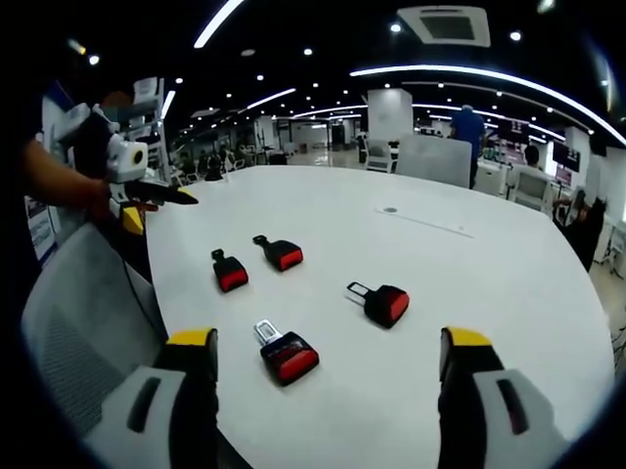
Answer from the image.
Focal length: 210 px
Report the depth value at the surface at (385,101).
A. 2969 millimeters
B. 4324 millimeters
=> B.
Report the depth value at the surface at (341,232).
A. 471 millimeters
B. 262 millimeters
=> A.
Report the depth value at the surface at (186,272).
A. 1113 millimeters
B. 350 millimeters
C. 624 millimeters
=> B.
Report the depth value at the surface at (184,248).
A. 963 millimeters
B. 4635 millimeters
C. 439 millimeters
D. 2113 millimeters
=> C.
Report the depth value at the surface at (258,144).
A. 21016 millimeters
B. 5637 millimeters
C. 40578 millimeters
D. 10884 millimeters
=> B.
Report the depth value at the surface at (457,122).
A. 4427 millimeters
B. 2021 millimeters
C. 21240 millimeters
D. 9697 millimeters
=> B.
